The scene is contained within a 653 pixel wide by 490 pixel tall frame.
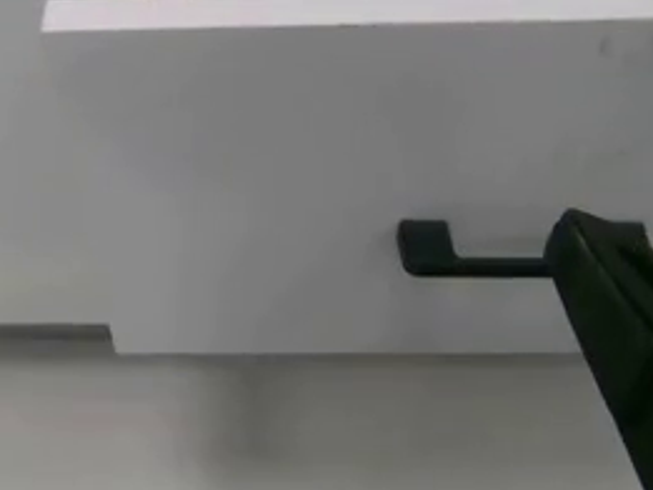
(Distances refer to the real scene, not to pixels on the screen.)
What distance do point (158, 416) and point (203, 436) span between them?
0.049m

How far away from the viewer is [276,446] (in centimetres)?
76.9

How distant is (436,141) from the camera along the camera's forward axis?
362 mm

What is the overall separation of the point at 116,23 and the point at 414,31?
11.1cm

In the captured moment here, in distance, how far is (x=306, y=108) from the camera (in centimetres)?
34.0

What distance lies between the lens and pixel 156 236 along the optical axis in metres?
0.394

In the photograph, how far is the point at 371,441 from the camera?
781 millimetres

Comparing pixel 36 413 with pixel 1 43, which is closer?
pixel 1 43

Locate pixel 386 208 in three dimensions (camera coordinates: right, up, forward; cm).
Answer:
(2.6, 1.6, 39.3)

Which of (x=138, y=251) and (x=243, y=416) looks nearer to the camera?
(x=138, y=251)

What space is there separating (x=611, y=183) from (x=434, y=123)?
3.68 inches

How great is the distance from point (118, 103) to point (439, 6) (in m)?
0.129

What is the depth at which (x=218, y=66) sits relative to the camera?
319 millimetres

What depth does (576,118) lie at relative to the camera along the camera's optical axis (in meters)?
0.358

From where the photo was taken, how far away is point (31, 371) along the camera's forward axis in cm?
79.4

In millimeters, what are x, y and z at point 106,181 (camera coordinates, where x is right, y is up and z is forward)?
(-100, 29, 360)

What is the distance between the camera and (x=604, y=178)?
389 millimetres

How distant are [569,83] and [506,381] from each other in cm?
52.2

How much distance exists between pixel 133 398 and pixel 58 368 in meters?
0.089

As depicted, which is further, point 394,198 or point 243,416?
point 243,416

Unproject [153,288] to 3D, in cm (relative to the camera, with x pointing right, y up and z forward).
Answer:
(-9.3, -2.4, 42.5)
